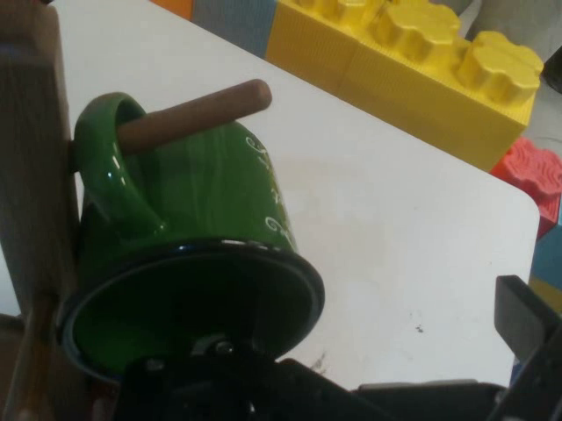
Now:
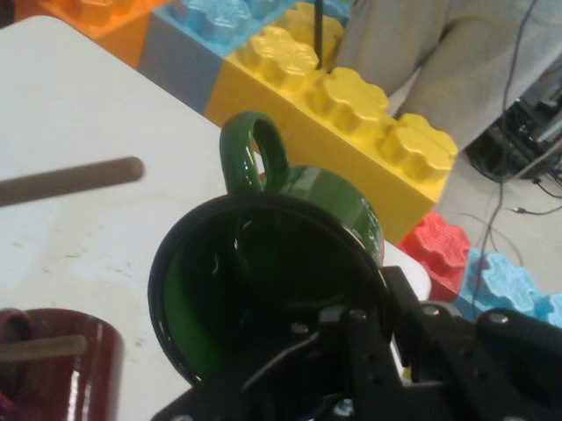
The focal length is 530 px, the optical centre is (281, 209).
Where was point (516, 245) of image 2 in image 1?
out of view
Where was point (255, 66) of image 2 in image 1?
[311, 4]
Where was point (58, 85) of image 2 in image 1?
[118, 49]
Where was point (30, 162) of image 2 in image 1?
hidden
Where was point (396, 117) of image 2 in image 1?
[469, 37]
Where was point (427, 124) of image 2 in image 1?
[506, 40]
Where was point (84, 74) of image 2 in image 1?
[142, 34]
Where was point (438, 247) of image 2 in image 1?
[530, 175]
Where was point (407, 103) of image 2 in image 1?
[479, 19]
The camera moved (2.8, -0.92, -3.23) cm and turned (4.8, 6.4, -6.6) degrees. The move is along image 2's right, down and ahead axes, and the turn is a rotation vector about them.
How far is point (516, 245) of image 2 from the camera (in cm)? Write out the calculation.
In image 1: out of view, so can't triangulate
Depth ≈ 181.6 cm
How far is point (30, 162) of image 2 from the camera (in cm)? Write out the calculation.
In image 1: hidden, so can't triangulate
Depth ≈ 52.4 cm
